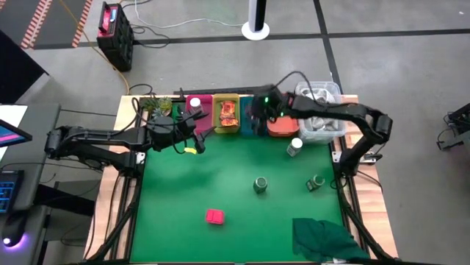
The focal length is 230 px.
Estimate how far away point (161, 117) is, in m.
0.700
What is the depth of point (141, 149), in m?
0.740
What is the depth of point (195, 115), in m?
0.814
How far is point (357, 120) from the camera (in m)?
0.683
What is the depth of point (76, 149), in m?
0.748
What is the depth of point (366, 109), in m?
0.679
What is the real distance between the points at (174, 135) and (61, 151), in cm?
32.8
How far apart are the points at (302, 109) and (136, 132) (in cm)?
53.5
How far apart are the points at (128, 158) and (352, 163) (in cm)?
85.9
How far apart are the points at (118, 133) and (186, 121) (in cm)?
21.5
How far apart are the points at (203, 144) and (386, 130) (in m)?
0.553
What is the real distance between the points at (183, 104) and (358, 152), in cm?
63.6
